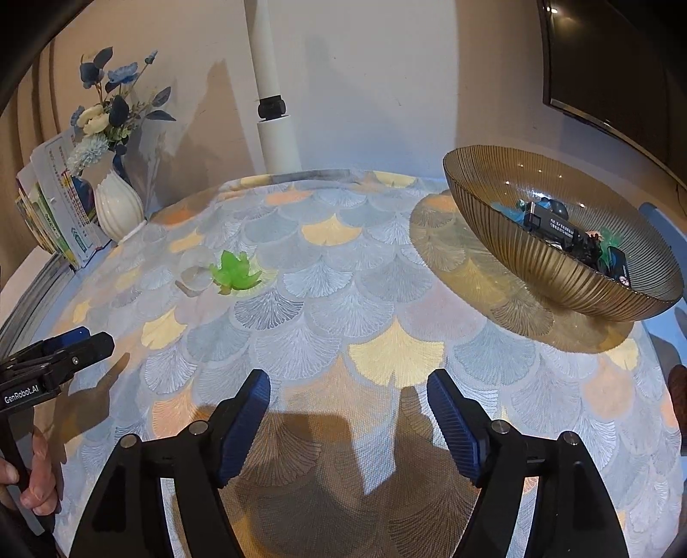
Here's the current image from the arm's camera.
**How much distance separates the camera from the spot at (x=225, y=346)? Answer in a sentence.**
That's 6.6 inches.

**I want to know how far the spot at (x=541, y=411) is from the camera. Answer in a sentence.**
I'd estimate 4.4 inches.

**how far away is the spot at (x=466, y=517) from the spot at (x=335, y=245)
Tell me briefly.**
8.8 inches or so.

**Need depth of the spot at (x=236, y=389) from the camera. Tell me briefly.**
About 5.7 inches from the camera.

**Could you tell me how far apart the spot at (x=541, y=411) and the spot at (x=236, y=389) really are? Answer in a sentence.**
It's about 7.1 inches.

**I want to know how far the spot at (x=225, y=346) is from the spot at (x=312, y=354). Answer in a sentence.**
That's roughly 2.5 inches.

